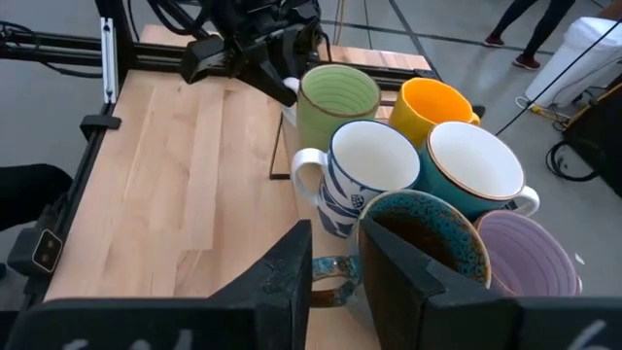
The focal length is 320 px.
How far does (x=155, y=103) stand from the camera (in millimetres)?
630

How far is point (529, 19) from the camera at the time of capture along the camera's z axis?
12.733 ft

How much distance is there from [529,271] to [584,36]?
2820 mm

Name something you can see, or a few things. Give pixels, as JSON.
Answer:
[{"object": "mug", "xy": [423, 243]}]

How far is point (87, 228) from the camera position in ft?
1.48

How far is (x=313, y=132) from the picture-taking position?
349mm

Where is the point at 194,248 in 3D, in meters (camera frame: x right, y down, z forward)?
(-0.167, 0.104, 0.462)

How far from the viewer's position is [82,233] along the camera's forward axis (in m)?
0.44

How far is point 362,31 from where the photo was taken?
290.9cm

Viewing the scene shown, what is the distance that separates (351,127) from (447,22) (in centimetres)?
378.2

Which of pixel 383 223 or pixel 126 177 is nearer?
pixel 383 223

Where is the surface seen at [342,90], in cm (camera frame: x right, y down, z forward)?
(4.1, -10.5, 38.2)

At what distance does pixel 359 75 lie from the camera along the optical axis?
0.37m

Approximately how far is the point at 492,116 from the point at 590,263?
122.1 centimetres

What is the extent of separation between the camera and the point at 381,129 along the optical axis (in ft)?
1.00

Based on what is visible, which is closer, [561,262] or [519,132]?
[561,262]

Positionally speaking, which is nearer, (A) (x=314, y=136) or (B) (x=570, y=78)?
(A) (x=314, y=136)
